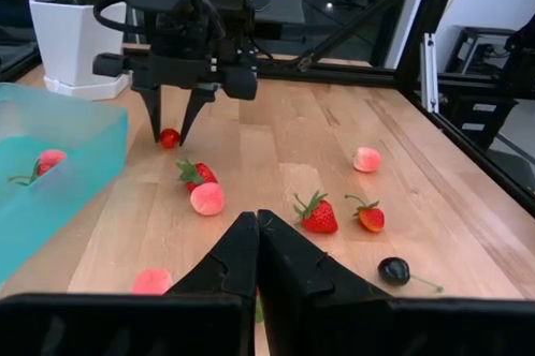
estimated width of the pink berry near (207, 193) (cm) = 3
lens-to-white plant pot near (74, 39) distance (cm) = 49
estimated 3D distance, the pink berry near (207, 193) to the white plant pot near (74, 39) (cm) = 32
